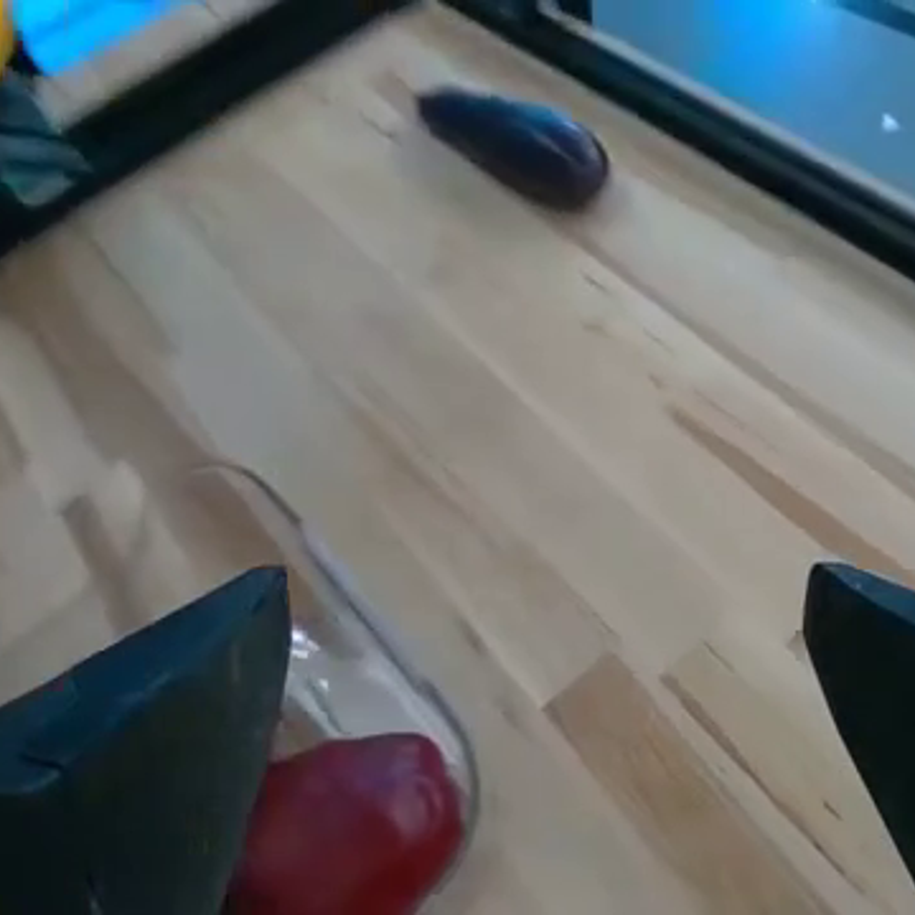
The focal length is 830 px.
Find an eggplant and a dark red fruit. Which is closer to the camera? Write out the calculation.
Eggplant: at (540, 153), depth ~ 46.4 cm
Dark red fruit: at (354, 837), depth ~ 26.2 cm
Comparison: 26.2 < 46.4
Closer: dark red fruit
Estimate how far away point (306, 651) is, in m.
0.367
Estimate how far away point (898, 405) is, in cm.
37.5
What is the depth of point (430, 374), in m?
0.435
